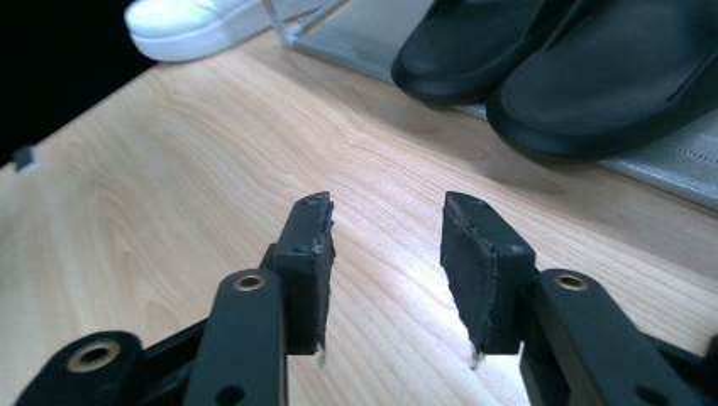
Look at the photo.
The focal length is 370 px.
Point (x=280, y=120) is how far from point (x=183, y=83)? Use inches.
Approximately 6.6 inches
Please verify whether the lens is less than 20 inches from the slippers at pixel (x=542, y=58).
Yes
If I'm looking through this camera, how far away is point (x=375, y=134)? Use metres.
Approximately 0.279 metres
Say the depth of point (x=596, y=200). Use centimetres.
Approximately 20.1 centimetres
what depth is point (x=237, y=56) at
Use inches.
Approximately 16.3 inches
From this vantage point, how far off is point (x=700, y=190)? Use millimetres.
Approximately 181 millimetres
